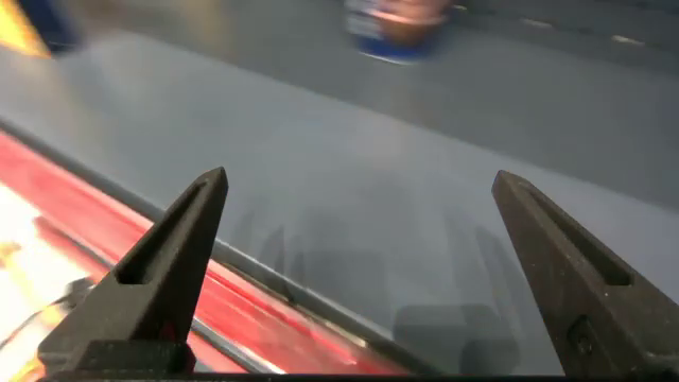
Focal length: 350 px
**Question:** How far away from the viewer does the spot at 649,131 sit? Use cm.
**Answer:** The spot at 649,131 sits about 24.7 centimeters away.

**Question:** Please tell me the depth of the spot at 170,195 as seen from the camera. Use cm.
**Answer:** Close to 21.0 centimeters.

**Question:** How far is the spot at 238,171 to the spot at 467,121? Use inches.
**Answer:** Approximately 6.6 inches.

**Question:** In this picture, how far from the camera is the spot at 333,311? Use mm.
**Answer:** Around 173 millimeters.

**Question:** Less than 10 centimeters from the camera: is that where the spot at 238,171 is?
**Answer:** no

